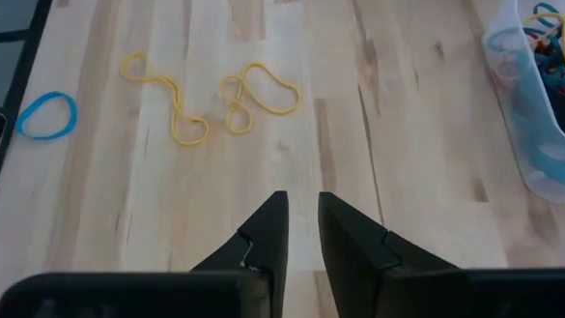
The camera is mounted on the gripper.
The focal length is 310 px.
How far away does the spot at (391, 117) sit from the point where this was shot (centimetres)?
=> 28.8 cm
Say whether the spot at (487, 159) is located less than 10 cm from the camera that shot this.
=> no
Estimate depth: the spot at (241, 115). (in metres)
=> 0.304 m
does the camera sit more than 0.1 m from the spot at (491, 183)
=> yes
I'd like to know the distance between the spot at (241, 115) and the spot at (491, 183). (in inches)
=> 8.8 in
